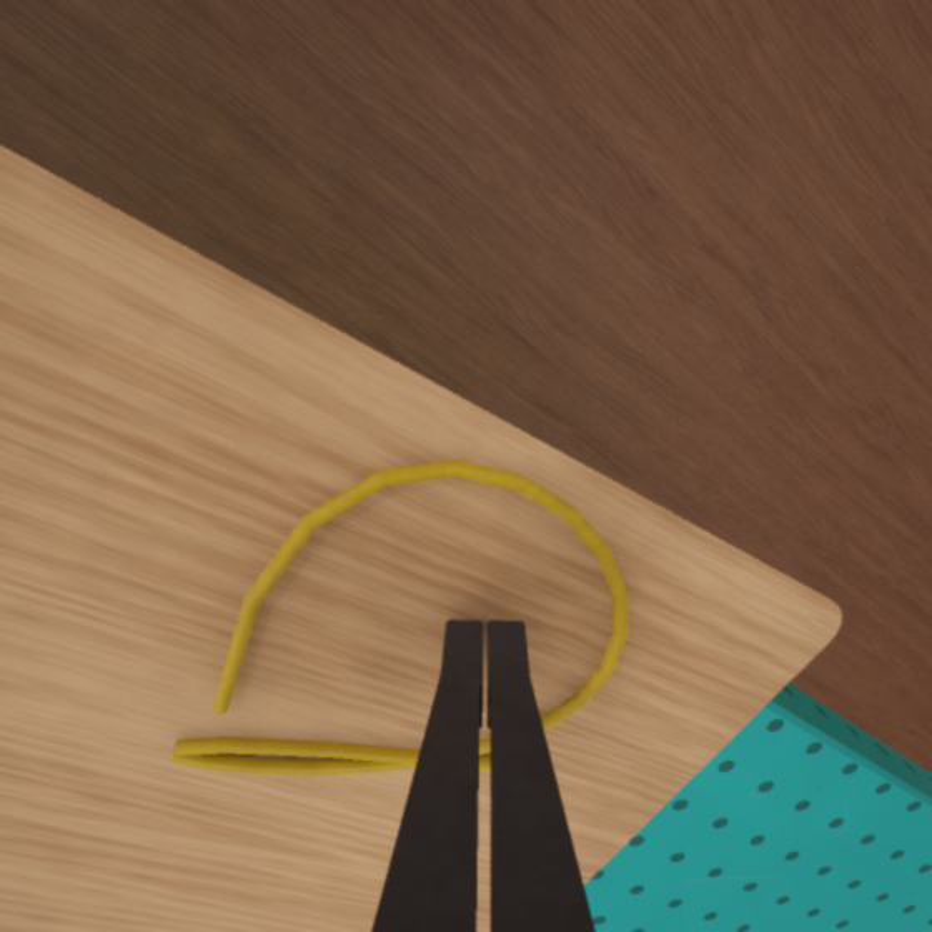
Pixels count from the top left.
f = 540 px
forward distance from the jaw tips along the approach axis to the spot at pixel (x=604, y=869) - 1.1 cm
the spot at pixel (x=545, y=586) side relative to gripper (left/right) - right
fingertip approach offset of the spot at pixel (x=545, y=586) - 0.5 cm
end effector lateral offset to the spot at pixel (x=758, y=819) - right by 9.6 cm
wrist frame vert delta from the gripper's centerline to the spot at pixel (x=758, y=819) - down by 9.4 cm
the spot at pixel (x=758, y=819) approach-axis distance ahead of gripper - 1.9 cm
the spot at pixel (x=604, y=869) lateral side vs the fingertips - right
